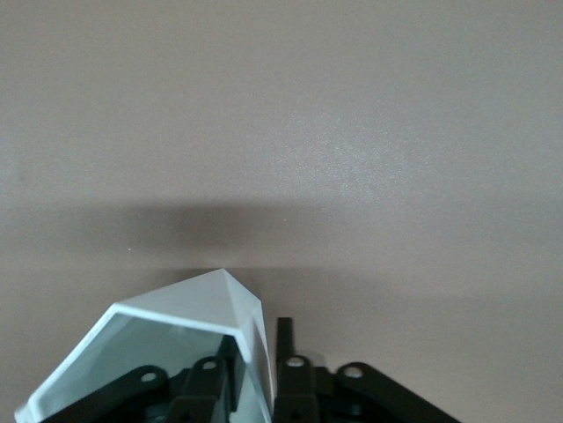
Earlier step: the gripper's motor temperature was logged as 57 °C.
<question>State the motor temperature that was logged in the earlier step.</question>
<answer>The logged motor temperature was 57 °C.</answer>
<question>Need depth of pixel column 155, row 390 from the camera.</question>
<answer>105 mm</answer>
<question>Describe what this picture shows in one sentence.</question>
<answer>A black two-fingered gripper has one finger inside and one outside a white, hollow, faceted cup-like object, above a plain greyish-beige surface.</answer>
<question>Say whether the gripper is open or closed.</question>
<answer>Mostly closed, with a narrow gap</answer>
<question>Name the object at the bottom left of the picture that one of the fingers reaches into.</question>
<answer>A white, faceted cup-like container</answer>
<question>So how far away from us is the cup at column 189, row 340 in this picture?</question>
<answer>189 mm</answer>
